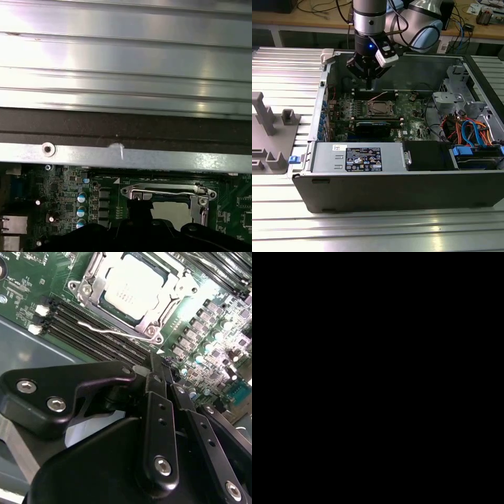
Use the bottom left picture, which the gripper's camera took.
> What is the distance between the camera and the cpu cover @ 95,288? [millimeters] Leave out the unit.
183
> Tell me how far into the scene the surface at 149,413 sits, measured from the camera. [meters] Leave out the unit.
0.08
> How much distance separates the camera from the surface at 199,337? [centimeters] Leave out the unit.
20
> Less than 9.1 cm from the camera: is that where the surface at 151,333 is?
Nope.
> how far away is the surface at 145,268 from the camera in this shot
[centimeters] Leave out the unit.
17
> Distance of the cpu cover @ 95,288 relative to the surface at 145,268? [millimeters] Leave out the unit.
47
